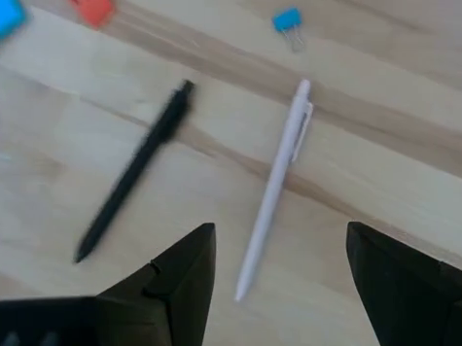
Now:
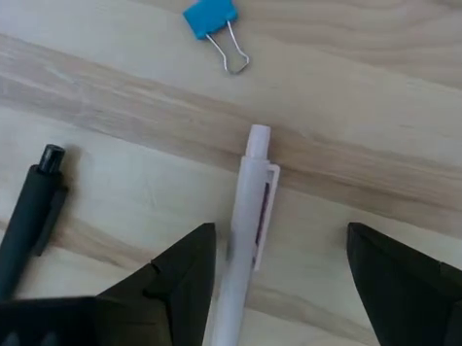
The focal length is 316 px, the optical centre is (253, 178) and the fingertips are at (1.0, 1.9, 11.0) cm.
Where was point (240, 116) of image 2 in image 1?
[295, 75]
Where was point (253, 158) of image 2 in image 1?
[299, 97]
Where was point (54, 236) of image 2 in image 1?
[176, 134]
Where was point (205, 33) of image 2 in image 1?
[282, 28]
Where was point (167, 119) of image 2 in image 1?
[252, 72]
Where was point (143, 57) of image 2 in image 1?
[244, 38]
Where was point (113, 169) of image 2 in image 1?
[217, 98]
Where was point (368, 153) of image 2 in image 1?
[364, 104]
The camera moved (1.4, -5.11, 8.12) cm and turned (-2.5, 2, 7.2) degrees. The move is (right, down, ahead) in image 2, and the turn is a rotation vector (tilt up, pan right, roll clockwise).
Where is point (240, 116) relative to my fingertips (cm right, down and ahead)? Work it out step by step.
In image 1: (295, 75)
Lens distortion: small
Without the rotation = (295, 75) rotated by (2.5, -2, -7.2) degrees = (270, 56)
Disparity in y = 56 - 116 = -60 px
Pixels from centre = 56 - 178 = -122 px
Depth = (focal length * move down - pixels from centre * move ahead) / disparity = (316 * (-5.11) - (-122) * 8.12) / (-60) = (-1614.76 - (-990.64)) / (-60) = -624.12 / (-60) = 10.4 cm
Right of the camera = (x - centre x) * depth / focal length = (240 - 253) * 10.4 / 316 = -0.4 cm
Down from the camera = (y - centre y) * depth / focal length = (116 - 178) * 10.4 / 316 = -2.0 cm
Offset = (right, down, depth) - fingertips = (-0.4, -2.0, 10.4) - (1.0, 1.9, 11.0) = (-1.4, -3.9, -0.6) cm
Would the fingertips close on that exact spot? no
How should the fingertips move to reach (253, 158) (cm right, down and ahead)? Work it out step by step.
In image 1: (299, 97)
Lens distortion: small
Without the rotation = (299, 97) rotated by (2.5, -2, -7.2) degrees = (277, 78)
Disparity in y = 78 - 158 = -80 px
Pixels from centre = 78 - 178 = -100 px
Depth = (focal length * move down - pixels from centre * move ahead) / disparity = (316 * (-5.11) - (-100) * 8.12) / (-80) = (-1614.76 - (-812)) / (-80) = -802.76 / (-80) = 10.0 cm
Right of the camera = (x - centre x) * depth / focal length = (253 - 253) * 10.0 / 316 = 0.0 cm
Down from the camera = (y - centre y) * depth / focal length = (158 - 178) * 10.0 / 316 = -0.6 cm
Offset = (right, down, depth) - fingertips = (0.0, -0.6, 10.0) - (1.0, 1.9, 11.0) = (-1.0, -2.5, -1.0) cm
Would the fingertips close on that exact spot? no
